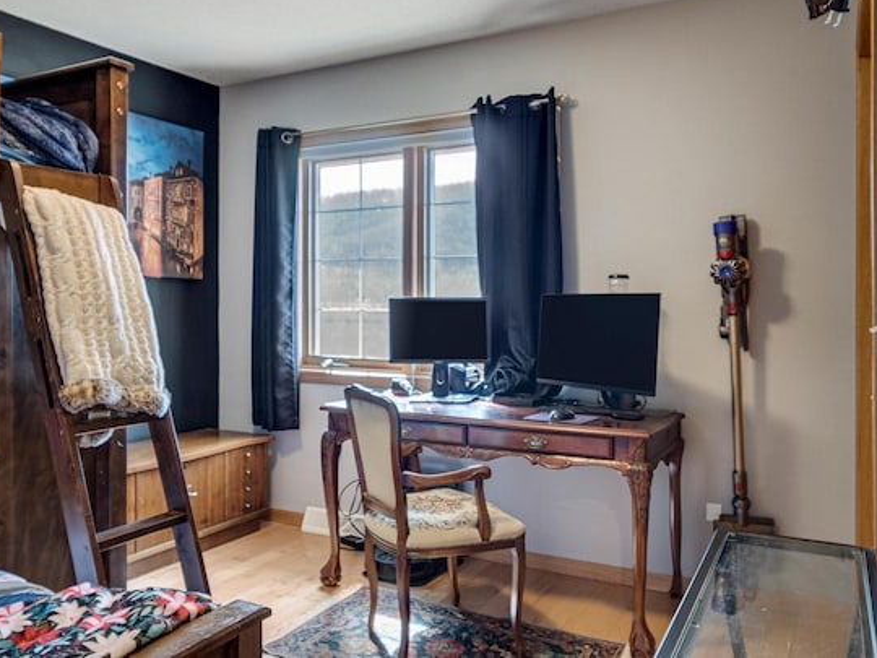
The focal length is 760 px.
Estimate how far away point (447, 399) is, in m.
3.37
